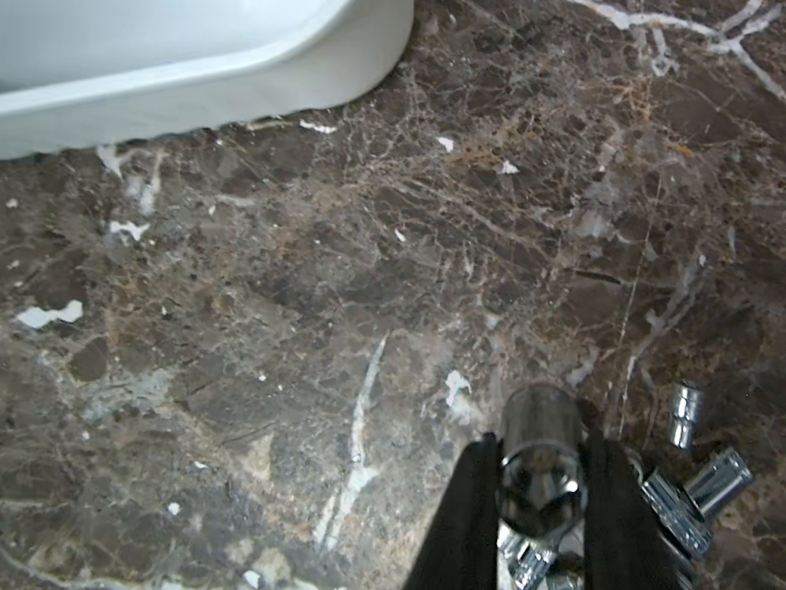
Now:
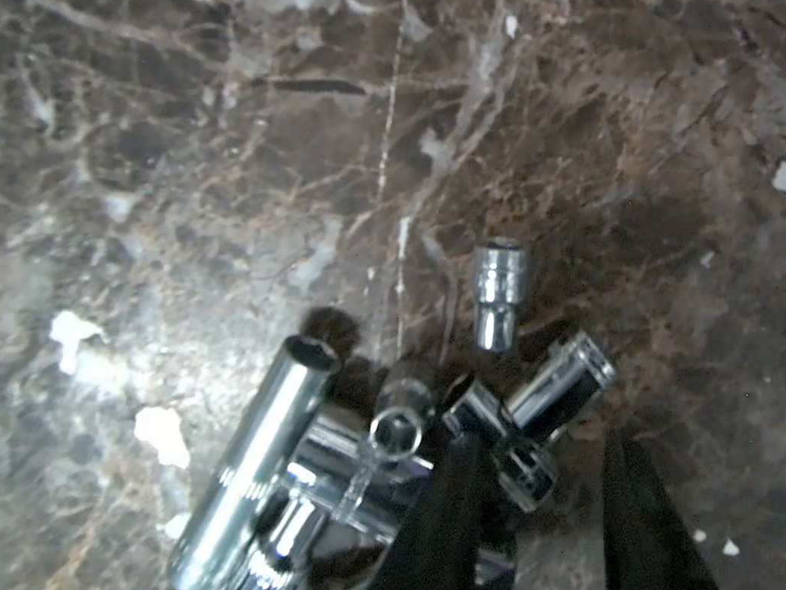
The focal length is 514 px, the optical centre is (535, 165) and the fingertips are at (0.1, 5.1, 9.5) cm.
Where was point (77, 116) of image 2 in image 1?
[482, 273]
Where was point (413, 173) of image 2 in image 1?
[640, 331]
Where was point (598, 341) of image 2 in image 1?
[743, 459]
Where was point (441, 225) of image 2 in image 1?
[652, 364]
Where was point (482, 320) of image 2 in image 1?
[674, 428]
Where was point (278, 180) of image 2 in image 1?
[569, 322]
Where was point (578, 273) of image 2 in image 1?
[731, 412]
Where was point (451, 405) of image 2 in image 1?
[646, 479]
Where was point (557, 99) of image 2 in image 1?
[725, 304]
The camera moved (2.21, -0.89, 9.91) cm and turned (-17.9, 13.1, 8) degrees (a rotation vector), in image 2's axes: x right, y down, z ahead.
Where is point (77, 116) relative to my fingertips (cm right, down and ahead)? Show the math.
In image 1: (482, 273)
Lens distortion: small
With the camera's turn undone = (482, 273) rotated by (17.9, -13.1, -8) degrees = (365, 127)
Parallax in x = 365 - 77 = 288 px
Pixels from centre = 365 - 535 = -170 px
Depth = (focal length × move right - pixels from centre × move ahead) / parallax = (514 × 2.21 - (-170) × 9.91) / 288 = (1135.94 - (-1684.7)) / 288 = 2820.64 / 288 = 9.8 cm
Right of the camera = (x - centre x) × depth / focal length = (77 - 535) × 9.8 / 514 = -8.7 cm
Down from the camera = (y - centre y) × depth / focal length = (116 - 165) × 9.8 / 514 = -0.9 cm
From the fingertips = (right, down, depth) - fingertips = (-8.7, -0.9, 9.8) - (0.1, 5.1, 9.5) = (-8.8, -6.0, 0.3) cm
If I closed now, would that point be between the fingertips? no
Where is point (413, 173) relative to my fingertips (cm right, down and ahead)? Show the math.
In image 1: (640, 331)
Lens distortion: small
With the camera's turn undone = (640, 331) rotated by (17.9, -13.1, -8) degrees = (528, 156)
Parallax in x = 528 - 413 = 115 px
Pixels from centre = 528 - 535 = -7 px
Depth = (focal length × move right - pixels from centre × move ahead) / parallax = (514 × 2.21 - (-7) × 9.91) / 115 = (1135.94 - (-69.37)) / 115 = 1205.31 / 115 = 10.5 cm
Right of the camera = (x - centre x) × depth / focal length = (413 - 535) × 10.5 / 514 = -2.5 cm
Down from the camera = (y - centre y) × depth / focal length = (173 - 165) × 10.5 / 514 = 0.2 cm
From the fingertips = (right, down, depth) - fingertips = (-2.5, 0.2, 10.5) - (0.1, 5.1, 9.5) = (-2.6, -4.9, 1.0) cm
If I closed now, would that point be between the fingertips? no
